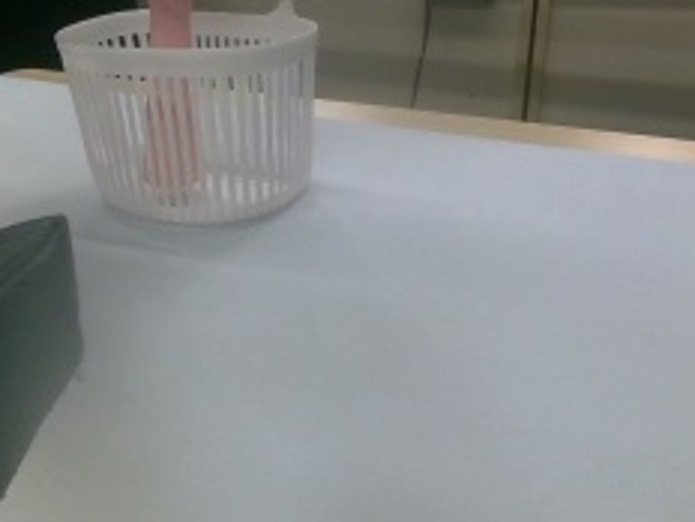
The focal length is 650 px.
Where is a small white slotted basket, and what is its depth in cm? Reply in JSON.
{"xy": [196, 115], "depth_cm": 31.3}
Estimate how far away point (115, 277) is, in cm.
30.0
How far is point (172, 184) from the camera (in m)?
0.328
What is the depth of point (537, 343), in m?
0.249
